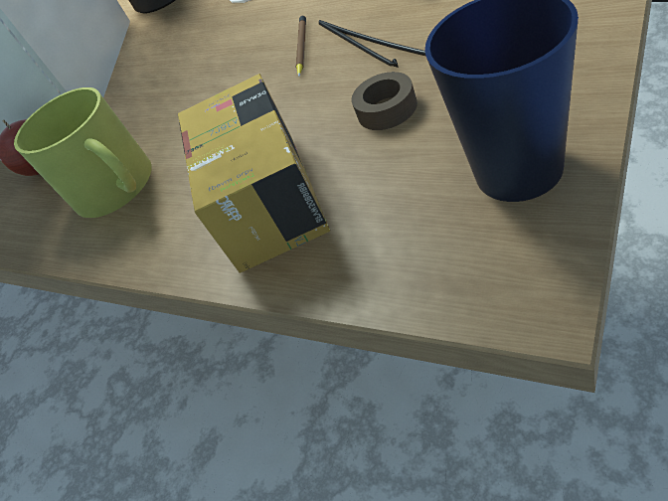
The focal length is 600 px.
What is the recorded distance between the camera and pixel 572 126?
0.425m

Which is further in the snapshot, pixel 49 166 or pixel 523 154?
pixel 49 166

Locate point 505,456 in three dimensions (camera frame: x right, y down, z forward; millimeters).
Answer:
(293, 354, 1031)

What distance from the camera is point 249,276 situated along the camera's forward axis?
0.437 m

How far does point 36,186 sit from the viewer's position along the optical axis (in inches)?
24.66

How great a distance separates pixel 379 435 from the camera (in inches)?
44.43

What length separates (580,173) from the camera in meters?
0.396

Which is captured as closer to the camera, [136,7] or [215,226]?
[215,226]

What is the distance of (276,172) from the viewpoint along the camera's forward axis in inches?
15.33

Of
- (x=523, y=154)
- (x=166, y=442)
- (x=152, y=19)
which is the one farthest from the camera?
(x=166, y=442)

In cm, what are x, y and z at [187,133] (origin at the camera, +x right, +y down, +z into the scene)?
(-11.3, -9.0, 45.6)

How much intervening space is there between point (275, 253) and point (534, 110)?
20.2 cm

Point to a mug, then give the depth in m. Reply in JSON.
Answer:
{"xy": [81, 151], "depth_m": 0.502}

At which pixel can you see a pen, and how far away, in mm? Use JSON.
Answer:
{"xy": [300, 44], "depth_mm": 613}

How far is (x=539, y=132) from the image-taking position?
0.348 m

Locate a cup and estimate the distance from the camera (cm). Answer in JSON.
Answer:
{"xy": [514, 102], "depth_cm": 32.6}

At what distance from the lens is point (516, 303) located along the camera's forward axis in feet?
1.150

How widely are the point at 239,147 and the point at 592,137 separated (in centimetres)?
24.4

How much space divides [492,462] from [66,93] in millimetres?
874

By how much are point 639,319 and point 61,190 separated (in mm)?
1006
